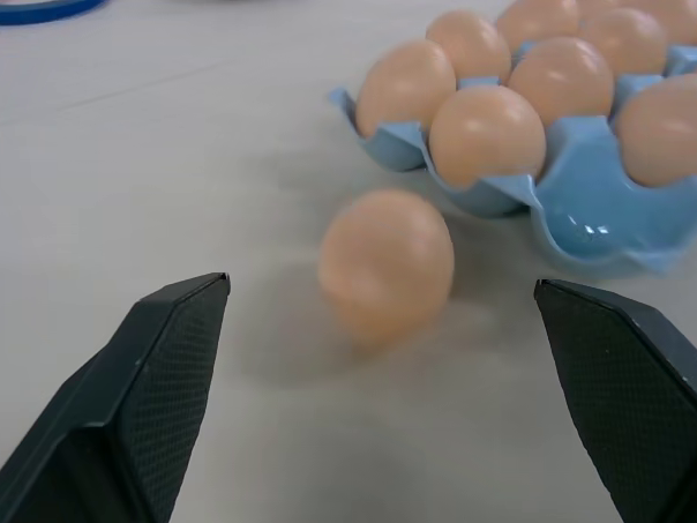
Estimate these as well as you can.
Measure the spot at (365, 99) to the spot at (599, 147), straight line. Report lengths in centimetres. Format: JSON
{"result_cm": 9.1}
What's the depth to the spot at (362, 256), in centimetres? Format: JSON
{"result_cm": 12.6}
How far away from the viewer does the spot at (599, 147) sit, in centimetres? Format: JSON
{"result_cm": 15.9}
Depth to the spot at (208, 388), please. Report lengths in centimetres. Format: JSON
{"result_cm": 8.8}
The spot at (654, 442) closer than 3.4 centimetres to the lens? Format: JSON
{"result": false}
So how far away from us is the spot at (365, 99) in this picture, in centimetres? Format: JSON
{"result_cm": 18.9}
